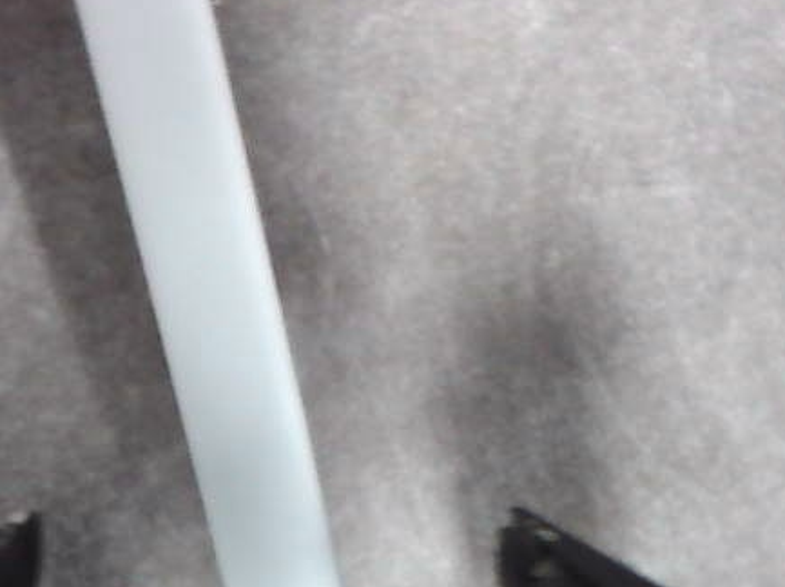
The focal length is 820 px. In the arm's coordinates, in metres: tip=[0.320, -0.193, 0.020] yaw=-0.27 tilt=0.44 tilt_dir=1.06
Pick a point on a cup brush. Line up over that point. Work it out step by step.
Cup brush: at (222, 372)
Going straight down, the gripper lands at: (272, 539)
Offset right in the picture ≈ -0.009 m
Offset up in the picture ≈ 0.025 m
Picture right, in the arm's axes = (cos(yaw), sin(yaw)) = (cos(-0.27), sin(-0.27)) = (0.964, -0.267)
Picture up, in the arm's axes = (-sin(yaw), cos(yaw)) = (0.267, 0.964)
Move = offset right * picture right + offset up * picture up = -0.009 * (0.964, -0.267) + 0.025 * (0.267, 0.964) = (-0.002, 0.027) m
New position = tip + move = (0.320, -0.193) + (-0.002, 0.027) = (0.318, -0.166) m
Distance to move = sqrt((-0.002)^2 + 0.027^2) = 0.027 m
Lined up already (within 0.02 m)? 0.027 >= 0.02, so no
